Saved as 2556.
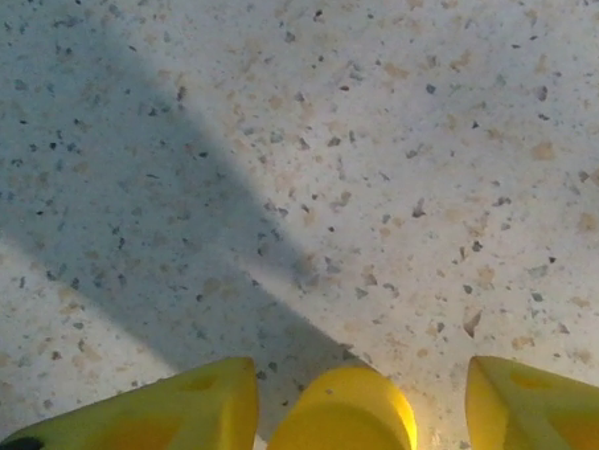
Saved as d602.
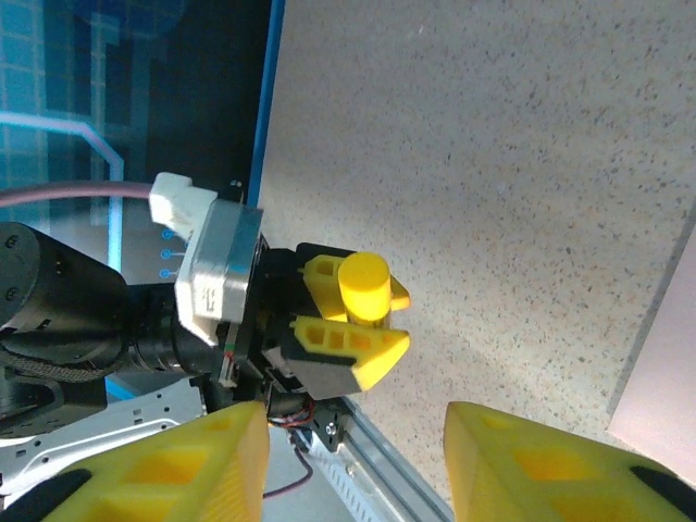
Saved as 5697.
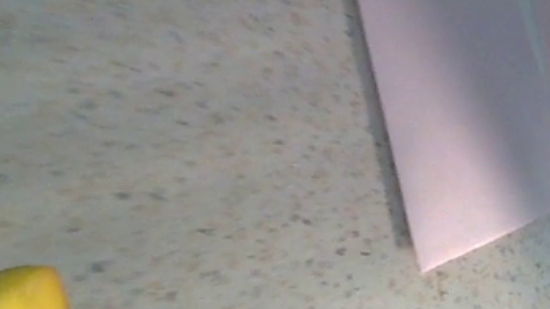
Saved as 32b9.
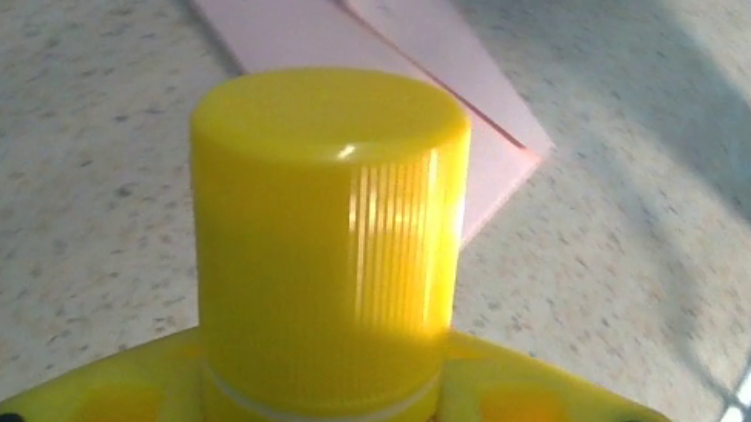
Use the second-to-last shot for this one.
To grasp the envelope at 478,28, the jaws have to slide right.
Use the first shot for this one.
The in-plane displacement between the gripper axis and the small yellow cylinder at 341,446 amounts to 0.003 m left and 0.000 m down.
